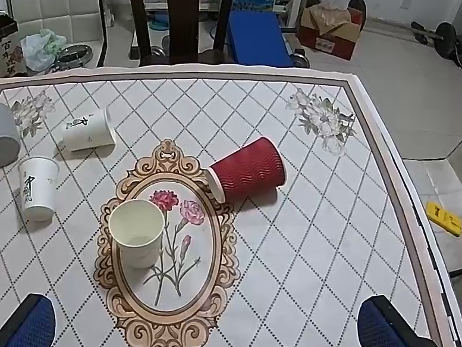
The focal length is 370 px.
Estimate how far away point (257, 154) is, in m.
0.585
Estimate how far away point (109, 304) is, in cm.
51.0
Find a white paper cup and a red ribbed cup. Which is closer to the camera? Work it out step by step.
White paper cup: at (137, 222), depth ≈ 49.5 cm
Red ribbed cup: at (249, 171), depth ≈ 58.0 cm
Depths: 49.5 < 58.0
Closer to the camera: white paper cup
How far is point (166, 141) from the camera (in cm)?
70.1
